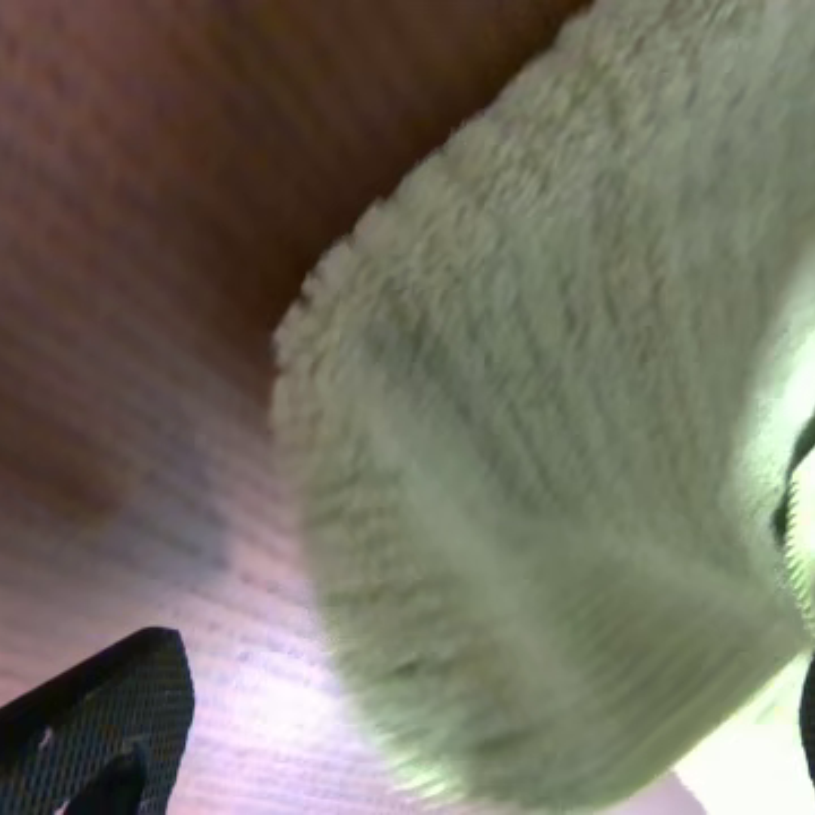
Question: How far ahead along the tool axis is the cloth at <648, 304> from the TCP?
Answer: 0.040 metres forward.

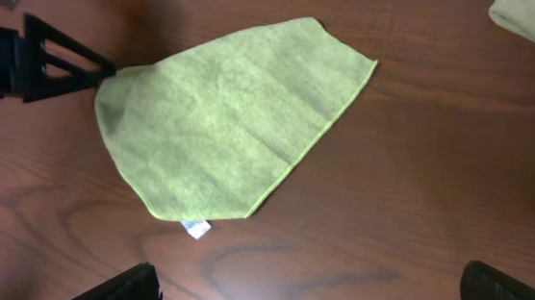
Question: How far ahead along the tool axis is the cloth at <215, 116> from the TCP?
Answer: 0.299 metres forward.

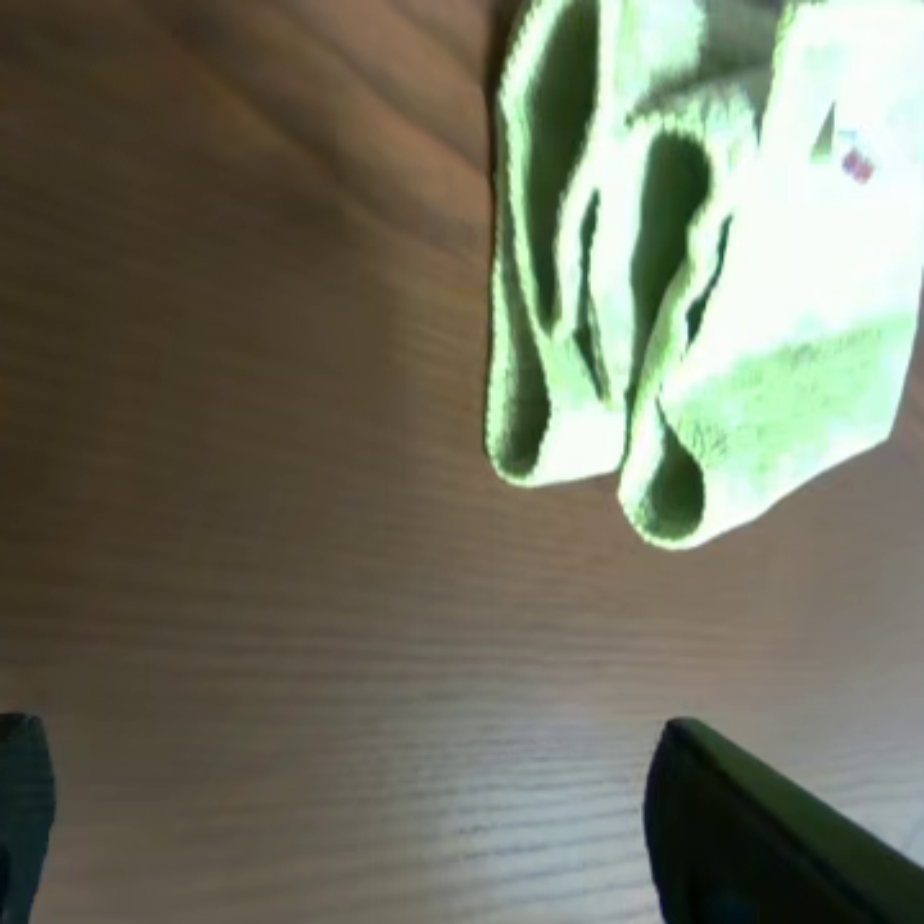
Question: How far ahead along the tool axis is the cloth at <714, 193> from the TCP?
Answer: 0.093 metres forward.

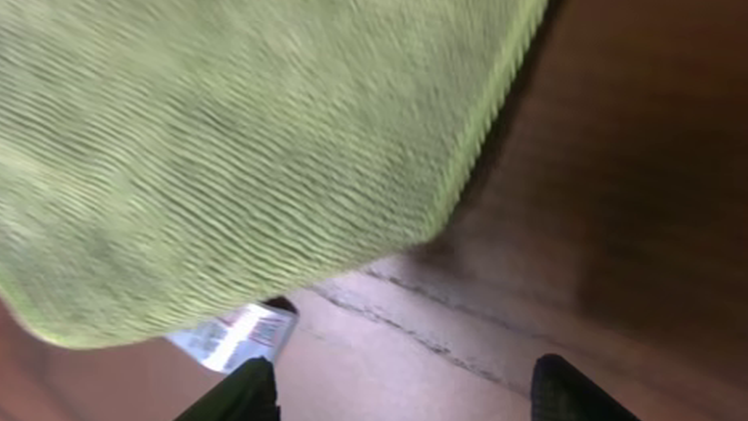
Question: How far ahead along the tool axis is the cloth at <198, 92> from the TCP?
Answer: 0.057 metres forward.

